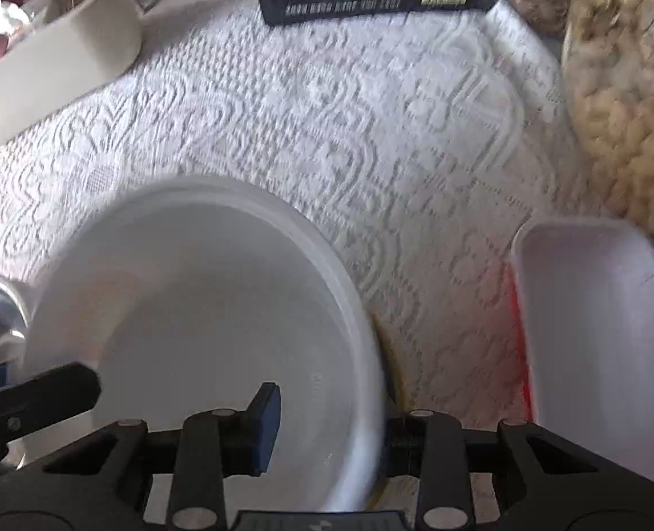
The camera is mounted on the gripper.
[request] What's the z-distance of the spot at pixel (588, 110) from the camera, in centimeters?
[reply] 23.0 cm
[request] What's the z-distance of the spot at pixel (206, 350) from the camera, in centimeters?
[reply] 15.2 cm
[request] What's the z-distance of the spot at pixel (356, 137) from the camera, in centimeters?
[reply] 31.6 cm
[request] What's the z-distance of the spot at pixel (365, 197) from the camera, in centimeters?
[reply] 29.5 cm
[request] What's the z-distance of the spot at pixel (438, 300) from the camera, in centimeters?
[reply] 26.3 cm
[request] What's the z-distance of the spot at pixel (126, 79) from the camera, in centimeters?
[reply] 37.7 cm
